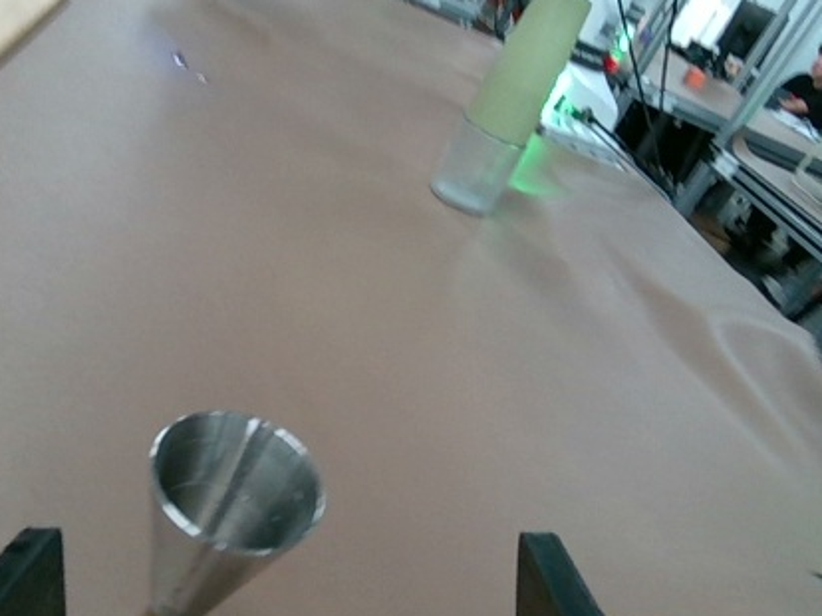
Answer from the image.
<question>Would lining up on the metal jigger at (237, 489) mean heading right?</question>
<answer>No.</answer>
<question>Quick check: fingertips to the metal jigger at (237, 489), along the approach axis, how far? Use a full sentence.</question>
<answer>The along-axis distance from the fingertips to the metal jigger at (237, 489) works out to 52 mm.</answer>
